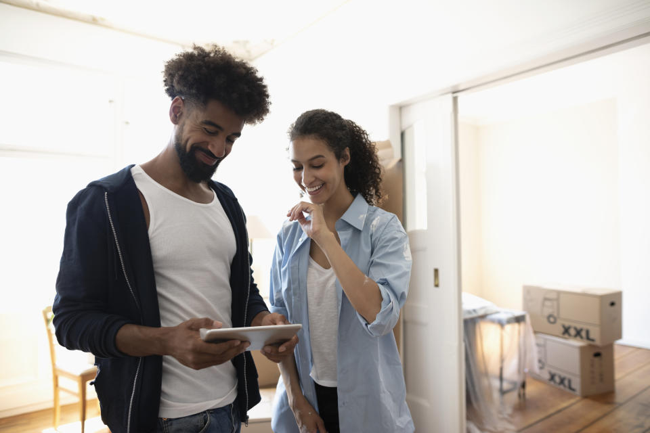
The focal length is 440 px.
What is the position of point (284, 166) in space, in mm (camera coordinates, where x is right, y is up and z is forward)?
(-350, 438, 3836)

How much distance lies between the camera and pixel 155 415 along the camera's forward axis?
957 millimetres

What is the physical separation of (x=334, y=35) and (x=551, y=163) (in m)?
3.95

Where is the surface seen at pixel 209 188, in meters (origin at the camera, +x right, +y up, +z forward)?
(-0.33, 0.08, 1.27)

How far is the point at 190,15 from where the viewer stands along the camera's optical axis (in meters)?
3.45

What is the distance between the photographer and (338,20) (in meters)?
3.18

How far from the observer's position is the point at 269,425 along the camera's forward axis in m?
2.43

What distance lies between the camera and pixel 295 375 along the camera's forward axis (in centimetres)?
135

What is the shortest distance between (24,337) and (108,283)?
10.7ft

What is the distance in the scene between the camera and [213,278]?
112 centimetres

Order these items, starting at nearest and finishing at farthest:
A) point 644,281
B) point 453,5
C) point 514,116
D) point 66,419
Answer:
point 453,5
point 66,419
point 644,281
point 514,116

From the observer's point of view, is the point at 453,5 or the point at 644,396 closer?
the point at 453,5

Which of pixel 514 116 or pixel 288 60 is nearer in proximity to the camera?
pixel 288 60

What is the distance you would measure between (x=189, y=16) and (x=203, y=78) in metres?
2.74

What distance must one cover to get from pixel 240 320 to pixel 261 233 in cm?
214

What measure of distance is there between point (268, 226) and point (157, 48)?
193 centimetres

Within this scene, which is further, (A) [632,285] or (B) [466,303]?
(A) [632,285]

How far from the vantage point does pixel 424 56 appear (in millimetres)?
2502

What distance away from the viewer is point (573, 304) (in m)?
3.73

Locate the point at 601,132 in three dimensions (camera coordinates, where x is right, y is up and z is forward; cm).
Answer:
(334, 102, 534)

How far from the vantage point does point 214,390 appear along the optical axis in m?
1.07

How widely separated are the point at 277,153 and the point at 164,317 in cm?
303

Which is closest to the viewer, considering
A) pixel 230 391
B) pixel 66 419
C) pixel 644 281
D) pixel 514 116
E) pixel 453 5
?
pixel 230 391
